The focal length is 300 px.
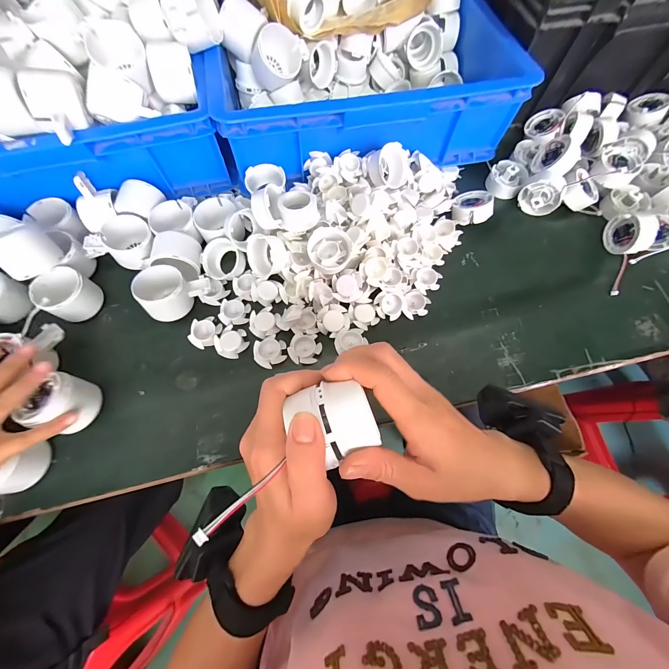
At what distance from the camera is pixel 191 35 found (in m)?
0.365

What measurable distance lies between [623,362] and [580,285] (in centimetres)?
11.0

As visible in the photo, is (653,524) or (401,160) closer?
(653,524)

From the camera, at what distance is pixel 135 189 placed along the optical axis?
0.421 meters

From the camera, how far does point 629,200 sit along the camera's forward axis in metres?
0.428

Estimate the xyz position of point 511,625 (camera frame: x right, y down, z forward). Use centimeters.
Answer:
(10.4, 17.1, 17.8)

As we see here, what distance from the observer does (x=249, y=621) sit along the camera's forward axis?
0.684ft

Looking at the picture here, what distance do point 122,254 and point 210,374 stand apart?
205 millimetres

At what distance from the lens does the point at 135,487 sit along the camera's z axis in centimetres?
34.4

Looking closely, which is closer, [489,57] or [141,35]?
[141,35]

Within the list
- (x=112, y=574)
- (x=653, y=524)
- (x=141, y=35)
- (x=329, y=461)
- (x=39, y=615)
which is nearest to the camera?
(x=329, y=461)

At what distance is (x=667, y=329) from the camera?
38.6cm

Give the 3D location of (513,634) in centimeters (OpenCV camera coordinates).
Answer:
(10.3, 17.2, 17.4)

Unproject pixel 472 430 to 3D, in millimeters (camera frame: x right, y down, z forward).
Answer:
(93, 64, 204)

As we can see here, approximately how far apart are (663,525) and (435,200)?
1.337 ft

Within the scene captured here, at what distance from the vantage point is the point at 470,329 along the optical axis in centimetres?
39.3

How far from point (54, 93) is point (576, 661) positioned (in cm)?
62.4

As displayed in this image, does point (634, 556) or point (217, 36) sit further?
point (217, 36)

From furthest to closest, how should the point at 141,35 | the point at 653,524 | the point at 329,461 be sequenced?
the point at 141,35
the point at 653,524
the point at 329,461

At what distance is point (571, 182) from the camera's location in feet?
1.400

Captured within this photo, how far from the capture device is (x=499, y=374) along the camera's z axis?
36.7 cm

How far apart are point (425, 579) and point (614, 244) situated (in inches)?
19.17

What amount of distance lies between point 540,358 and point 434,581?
28.4 cm
